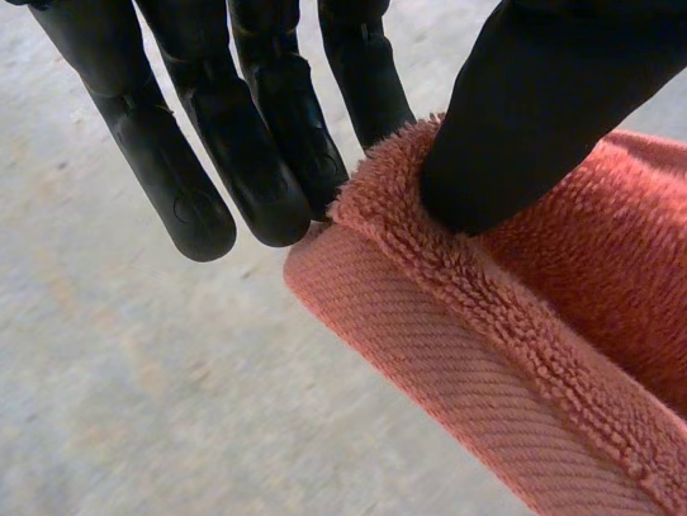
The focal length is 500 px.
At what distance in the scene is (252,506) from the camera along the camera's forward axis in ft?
2.037

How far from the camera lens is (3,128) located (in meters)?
0.649

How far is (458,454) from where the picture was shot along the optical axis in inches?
26.88

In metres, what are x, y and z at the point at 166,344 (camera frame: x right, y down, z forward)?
(-0.228, 0.111, 0.638)

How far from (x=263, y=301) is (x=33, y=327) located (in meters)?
0.286

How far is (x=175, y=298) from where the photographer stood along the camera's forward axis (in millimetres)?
650

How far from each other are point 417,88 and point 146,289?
1.650 feet

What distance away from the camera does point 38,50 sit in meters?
0.677

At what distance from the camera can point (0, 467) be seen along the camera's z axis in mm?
577

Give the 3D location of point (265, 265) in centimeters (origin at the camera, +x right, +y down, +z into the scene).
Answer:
(-10.7, 1.0, 68.1)

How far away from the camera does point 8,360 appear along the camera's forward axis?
59.9 centimetres

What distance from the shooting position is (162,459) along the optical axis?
0.611 meters

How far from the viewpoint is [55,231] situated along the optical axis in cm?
63.7

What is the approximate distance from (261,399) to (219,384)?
0.189ft

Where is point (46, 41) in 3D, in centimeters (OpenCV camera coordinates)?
(-41.8, -30.5, 68.2)

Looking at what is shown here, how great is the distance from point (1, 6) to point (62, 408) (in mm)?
561

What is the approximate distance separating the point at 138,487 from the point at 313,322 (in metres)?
0.294

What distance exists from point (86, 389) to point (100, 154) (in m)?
0.311
